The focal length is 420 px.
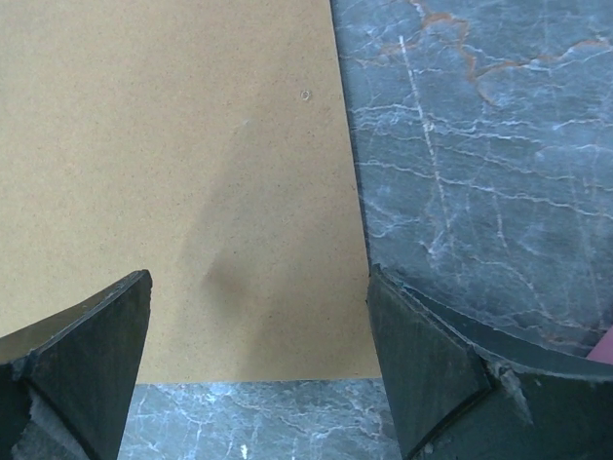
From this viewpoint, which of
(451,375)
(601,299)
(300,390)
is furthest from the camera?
(300,390)

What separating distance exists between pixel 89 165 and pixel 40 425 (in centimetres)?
15.5

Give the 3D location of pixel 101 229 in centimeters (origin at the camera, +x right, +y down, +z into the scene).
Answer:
(-9.8, 0.0, 19.2)

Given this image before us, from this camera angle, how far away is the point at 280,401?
16.3 centimetres

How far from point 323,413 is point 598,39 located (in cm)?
15.6

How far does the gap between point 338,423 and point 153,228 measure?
0.111 m

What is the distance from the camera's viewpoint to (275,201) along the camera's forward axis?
6.60 inches

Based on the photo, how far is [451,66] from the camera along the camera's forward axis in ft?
0.506

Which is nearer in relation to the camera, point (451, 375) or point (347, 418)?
point (451, 375)

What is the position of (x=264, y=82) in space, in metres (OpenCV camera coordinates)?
(-0.017, -0.060, 0.171)

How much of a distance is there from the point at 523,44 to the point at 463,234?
0.066 metres

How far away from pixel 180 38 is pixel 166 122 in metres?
0.038

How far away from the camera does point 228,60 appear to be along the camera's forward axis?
0.578ft

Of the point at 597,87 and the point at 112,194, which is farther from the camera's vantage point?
the point at 112,194

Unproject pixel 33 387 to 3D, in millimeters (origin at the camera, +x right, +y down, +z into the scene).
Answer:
(-47, 27, 67)

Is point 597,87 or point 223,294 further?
point 223,294

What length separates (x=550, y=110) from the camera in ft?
0.477

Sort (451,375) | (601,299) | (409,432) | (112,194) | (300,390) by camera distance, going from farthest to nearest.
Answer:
(112,194)
(300,390)
(601,299)
(409,432)
(451,375)

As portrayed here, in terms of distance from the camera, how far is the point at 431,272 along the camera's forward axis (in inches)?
5.98

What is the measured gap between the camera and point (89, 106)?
7.77 inches

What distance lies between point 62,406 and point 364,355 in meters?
0.104

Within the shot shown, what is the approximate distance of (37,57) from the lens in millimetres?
209

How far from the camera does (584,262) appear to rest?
140mm
